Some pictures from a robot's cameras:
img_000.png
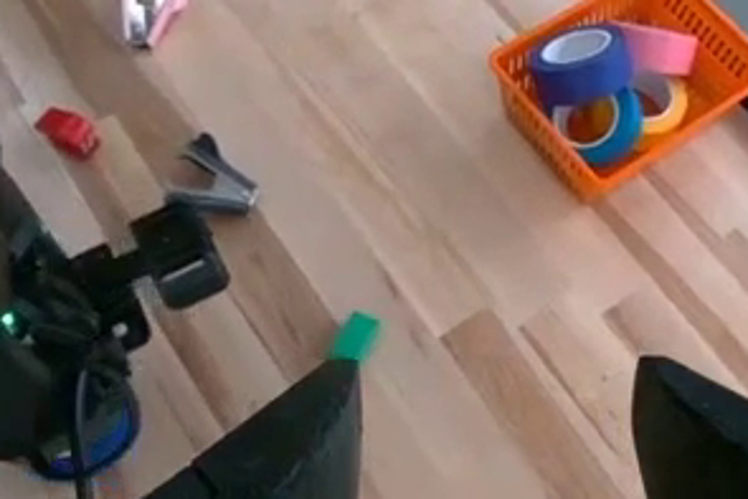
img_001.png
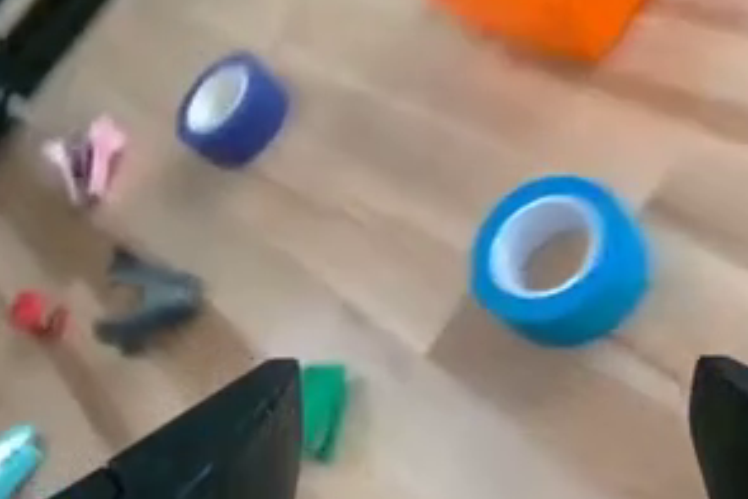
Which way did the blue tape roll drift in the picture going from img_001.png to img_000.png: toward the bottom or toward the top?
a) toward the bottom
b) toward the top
b
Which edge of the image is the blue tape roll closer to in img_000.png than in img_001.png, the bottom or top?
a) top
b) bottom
a
